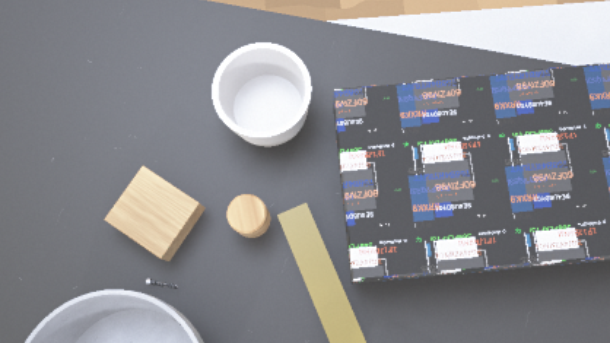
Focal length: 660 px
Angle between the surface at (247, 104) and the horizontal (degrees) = 0
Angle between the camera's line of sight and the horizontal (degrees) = 78
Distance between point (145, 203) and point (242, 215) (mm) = 65
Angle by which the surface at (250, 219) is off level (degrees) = 0
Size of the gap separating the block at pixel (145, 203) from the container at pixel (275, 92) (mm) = 50
